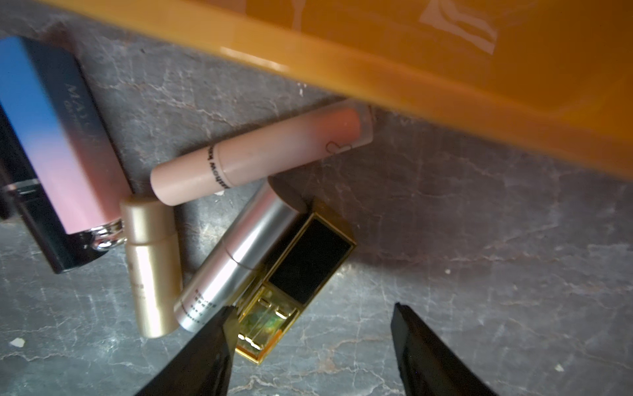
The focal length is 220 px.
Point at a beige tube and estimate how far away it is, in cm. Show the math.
Position in the image: (291, 143)
Edge pixels: (153, 189), (371, 116)
Size in pixels = √((371 − 153)² + (189 − 116)²) = 230 px
Real size ≈ 9.3 cm
Depth = focal length × real size / size in pixels = 220 × 9.3 / 230 = 8.9 cm
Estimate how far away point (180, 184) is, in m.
0.09
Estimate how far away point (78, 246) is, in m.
0.10
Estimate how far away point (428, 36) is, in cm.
8.9
